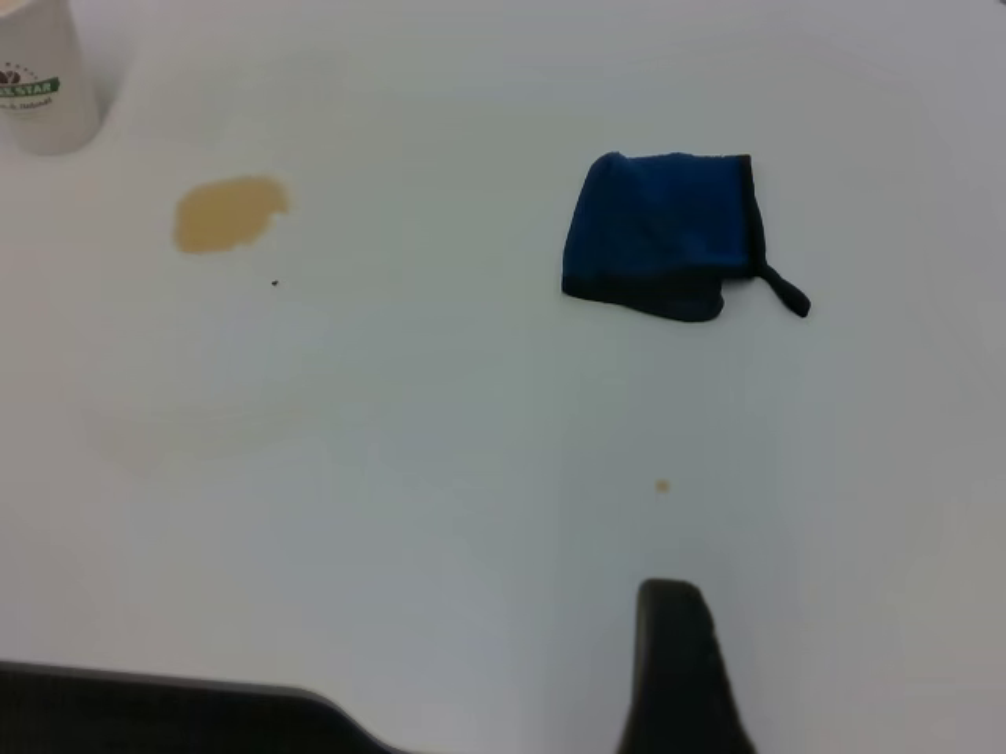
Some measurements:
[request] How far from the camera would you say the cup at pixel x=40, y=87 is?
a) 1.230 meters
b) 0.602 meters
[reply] b)
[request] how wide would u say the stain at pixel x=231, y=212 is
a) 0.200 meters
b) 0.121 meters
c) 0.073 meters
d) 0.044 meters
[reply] c)
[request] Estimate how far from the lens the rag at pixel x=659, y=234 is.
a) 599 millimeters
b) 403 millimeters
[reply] a)
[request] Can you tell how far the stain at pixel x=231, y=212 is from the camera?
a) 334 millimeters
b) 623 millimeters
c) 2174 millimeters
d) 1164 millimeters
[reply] b)
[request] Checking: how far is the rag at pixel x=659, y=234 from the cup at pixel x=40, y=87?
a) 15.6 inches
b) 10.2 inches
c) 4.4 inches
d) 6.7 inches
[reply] a)
